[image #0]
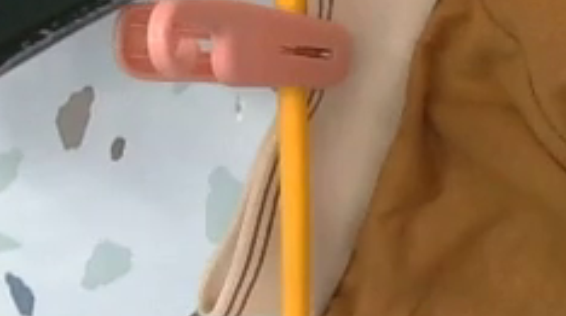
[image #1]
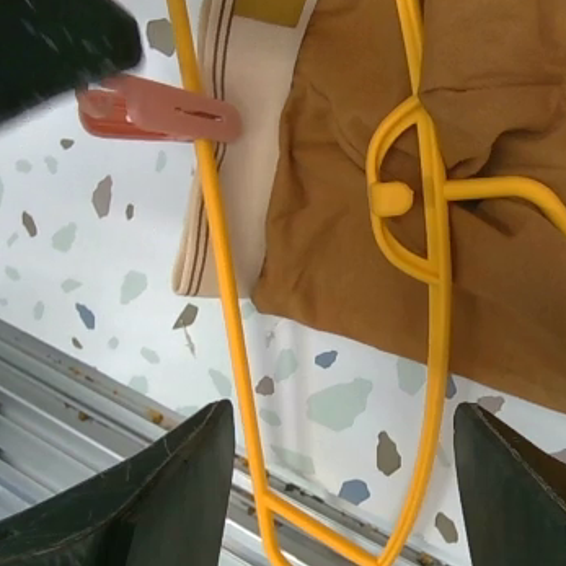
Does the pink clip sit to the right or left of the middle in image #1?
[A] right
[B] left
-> B
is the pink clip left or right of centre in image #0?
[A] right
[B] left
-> B
